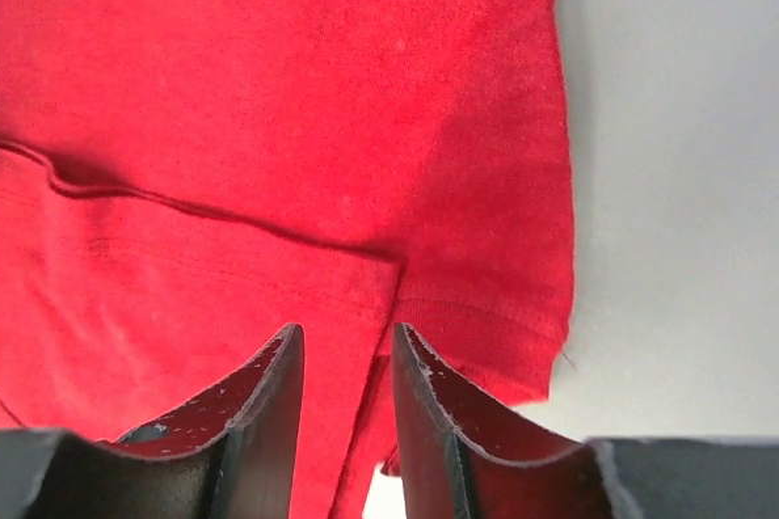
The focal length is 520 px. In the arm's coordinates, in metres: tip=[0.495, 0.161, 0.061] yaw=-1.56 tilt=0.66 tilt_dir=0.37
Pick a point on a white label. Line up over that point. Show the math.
White label: pixel (386, 502)
Spot straight below the gripper: (371, 300)
Offset right in the picture ≈ 0.008 m
Offset up in the picture ≈ -0.080 m
Picture right, in the arm's axes = (cos(yaw), sin(yaw)) = (cos(-1.56), sin(-1.56)) = (0.011, -1.000)
Picture up, in the arm's axes = (-sin(yaw), cos(yaw)) = (1.000, 0.011)
Move = offset right × picture right + offset up × picture up = 0.008 × (0.011, -1.000) + (-0.080) × (1.000, 0.011) = (-0.080, -0.009) m
Target = tip + move = (0.495, 0.161) + (-0.080, -0.009) = (0.415, 0.152) m
Length of the move = √((-0.080)² + (-0.009)²) = 0.081 m
Already lined up (within 0.02 m)? 0.081 ≥ 0.02, so no
